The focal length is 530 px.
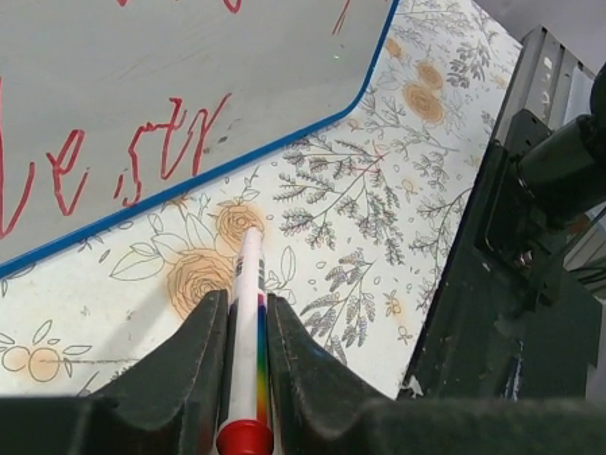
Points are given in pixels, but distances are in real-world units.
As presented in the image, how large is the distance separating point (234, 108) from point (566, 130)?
0.262m

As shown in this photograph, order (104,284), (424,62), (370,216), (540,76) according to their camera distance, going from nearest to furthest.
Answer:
(104,284)
(370,216)
(424,62)
(540,76)

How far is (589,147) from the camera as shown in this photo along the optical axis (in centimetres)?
37.1

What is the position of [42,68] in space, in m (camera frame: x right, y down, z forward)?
(-0.079, -0.049, 0.155)

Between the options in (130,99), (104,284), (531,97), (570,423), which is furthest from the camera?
(531,97)

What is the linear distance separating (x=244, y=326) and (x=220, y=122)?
5.66 inches

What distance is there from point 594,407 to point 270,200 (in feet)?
0.836

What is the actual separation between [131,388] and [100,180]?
0.473 ft

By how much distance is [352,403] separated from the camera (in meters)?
0.074

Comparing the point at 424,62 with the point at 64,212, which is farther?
the point at 424,62

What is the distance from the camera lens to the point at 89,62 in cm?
16.8

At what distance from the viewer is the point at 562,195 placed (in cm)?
39.7

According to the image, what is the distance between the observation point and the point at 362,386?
3.26 inches

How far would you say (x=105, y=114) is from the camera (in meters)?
0.187

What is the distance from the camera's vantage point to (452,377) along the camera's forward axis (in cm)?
29.6

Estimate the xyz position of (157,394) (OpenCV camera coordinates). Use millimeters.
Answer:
(-21, 25, 75)

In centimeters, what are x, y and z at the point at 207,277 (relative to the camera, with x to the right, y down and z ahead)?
(-4.4, 2.3, 24.1)

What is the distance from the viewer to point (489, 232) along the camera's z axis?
37.4 centimetres

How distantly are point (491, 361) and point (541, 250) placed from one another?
0.110 meters

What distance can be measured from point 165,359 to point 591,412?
7.2 centimetres

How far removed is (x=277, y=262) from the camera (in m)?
0.268

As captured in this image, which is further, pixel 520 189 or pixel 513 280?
pixel 520 189
